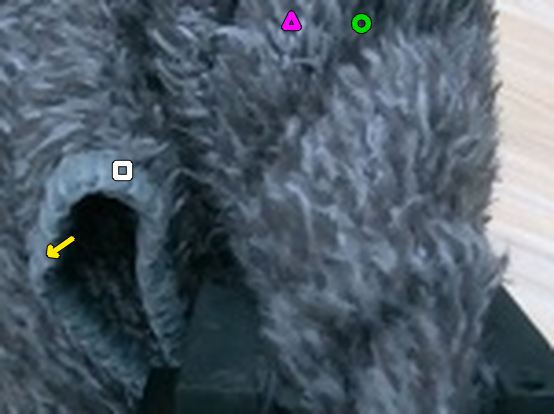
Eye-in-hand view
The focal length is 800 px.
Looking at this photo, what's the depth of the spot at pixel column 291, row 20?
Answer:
The depth is 8.7 centimetres.
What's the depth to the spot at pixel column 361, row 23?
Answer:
About 8.9 centimetres.
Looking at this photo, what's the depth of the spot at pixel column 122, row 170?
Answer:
8.8 centimetres.
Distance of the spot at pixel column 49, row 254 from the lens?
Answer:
Estimated at 9.1 centimetres.
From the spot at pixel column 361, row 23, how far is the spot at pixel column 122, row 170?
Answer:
Somewhere around 3.1 centimetres.
